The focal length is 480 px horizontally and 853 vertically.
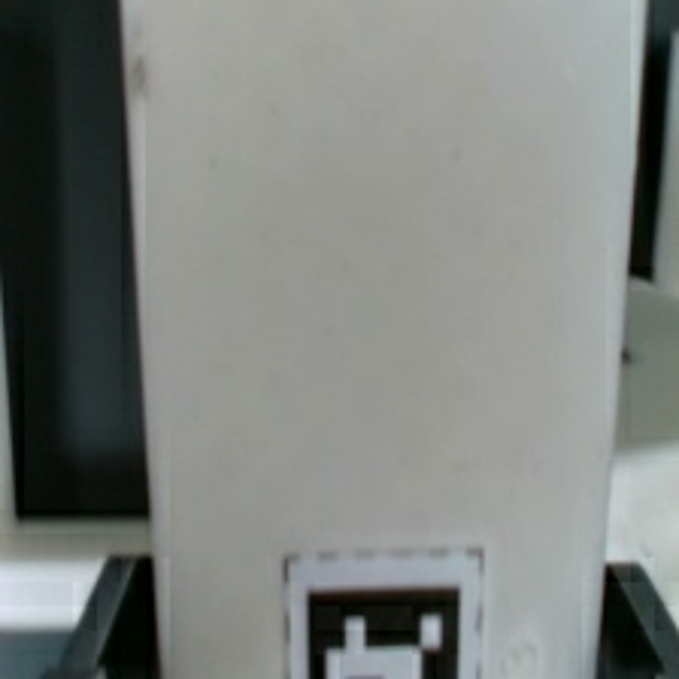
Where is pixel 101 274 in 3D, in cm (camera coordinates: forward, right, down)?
(25.2, -12.7, -1.8)

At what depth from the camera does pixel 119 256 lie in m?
0.25

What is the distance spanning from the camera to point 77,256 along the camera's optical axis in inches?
9.87

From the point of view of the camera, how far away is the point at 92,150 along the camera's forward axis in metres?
0.24

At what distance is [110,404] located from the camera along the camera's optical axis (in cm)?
26.0

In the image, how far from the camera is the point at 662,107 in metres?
0.25

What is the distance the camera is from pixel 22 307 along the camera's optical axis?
252 millimetres

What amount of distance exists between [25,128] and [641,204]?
323 mm

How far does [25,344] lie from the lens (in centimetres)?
25.4

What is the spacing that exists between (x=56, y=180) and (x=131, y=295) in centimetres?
4.9

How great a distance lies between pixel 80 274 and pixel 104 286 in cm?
1.3

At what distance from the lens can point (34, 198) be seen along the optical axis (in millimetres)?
246

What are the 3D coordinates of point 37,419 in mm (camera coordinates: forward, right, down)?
(259, -165, 26)

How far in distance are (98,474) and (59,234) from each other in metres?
0.07

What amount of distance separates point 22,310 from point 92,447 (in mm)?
53

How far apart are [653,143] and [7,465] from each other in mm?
361

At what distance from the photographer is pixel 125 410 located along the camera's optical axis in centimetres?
26.1

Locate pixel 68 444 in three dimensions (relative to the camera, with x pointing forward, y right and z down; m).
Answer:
(0.261, -0.150, 0.034)
